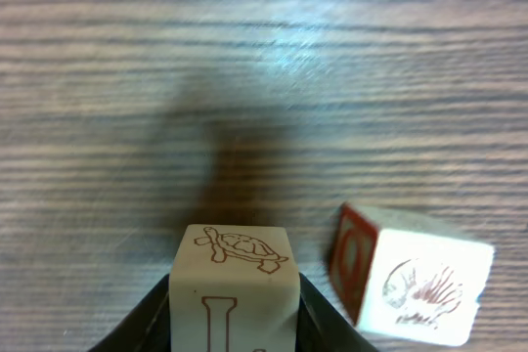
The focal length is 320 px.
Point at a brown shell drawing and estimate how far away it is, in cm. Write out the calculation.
Location: (423, 292)
Edges: (384, 287), (461, 299)
Apparent size = √((461 − 384)² + (299 − 287)²) = 78 px
Real size ≈ 2.1 cm
Distance from the camera = focal length × real size ÷ apparent size = 320 × 2.1 ÷ 78 = 8.6 cm
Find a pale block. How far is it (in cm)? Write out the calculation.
Location: (234, 285)
Edges: (169, 288), (299, 288)
Apparent size = 299 − 169 = 130 px
Real size ≈ 3.1 cm
Distance from the camera = focal length × real size ÷ apparent size = 320 × 3.1 ÷ 130 = 7.6 cm
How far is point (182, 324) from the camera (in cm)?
7.7
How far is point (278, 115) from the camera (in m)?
0.106
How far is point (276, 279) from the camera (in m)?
0.076
